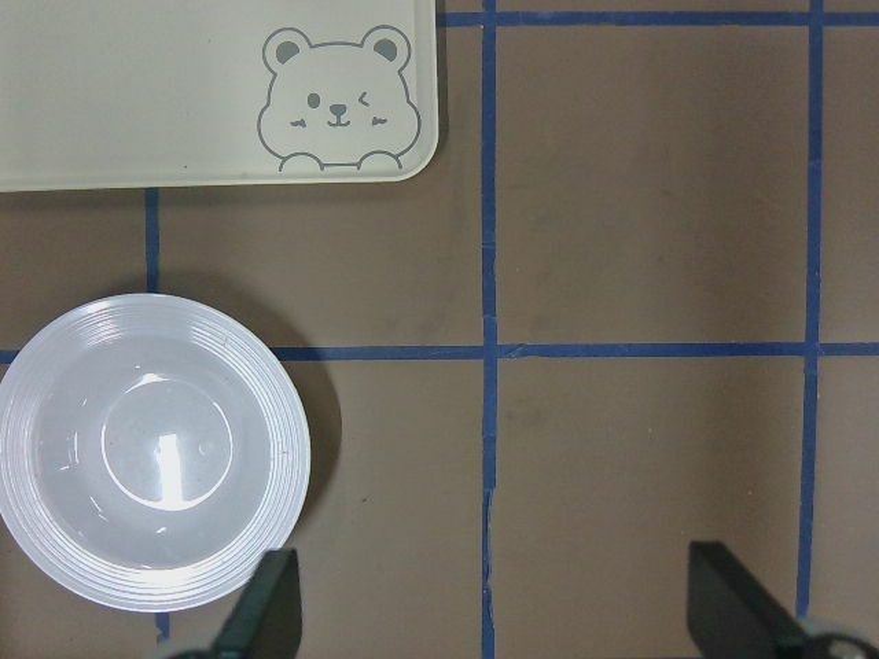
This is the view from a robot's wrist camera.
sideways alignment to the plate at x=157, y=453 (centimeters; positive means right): -22.3
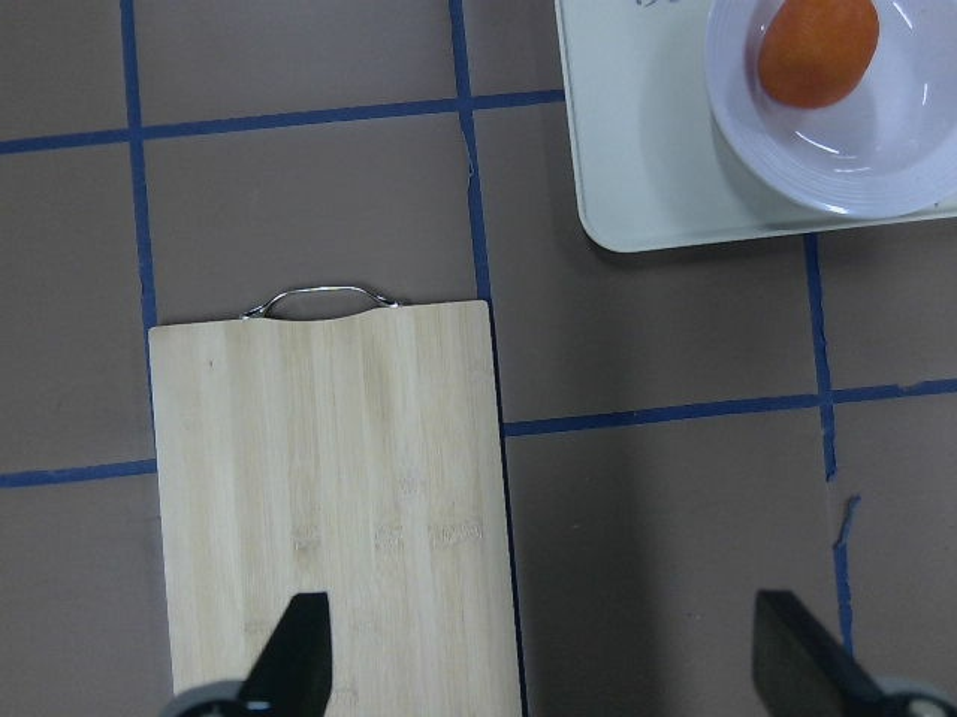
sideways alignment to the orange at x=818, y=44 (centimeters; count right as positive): 19.9
